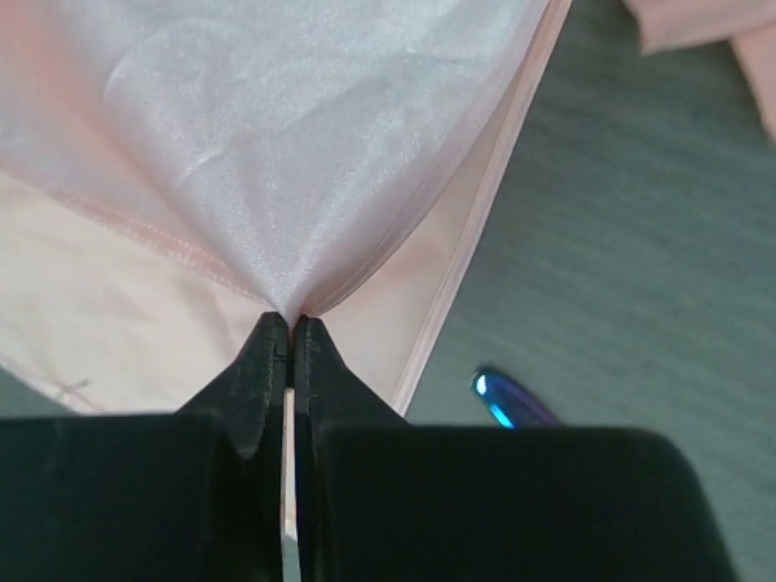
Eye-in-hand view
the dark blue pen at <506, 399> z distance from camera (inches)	9.8
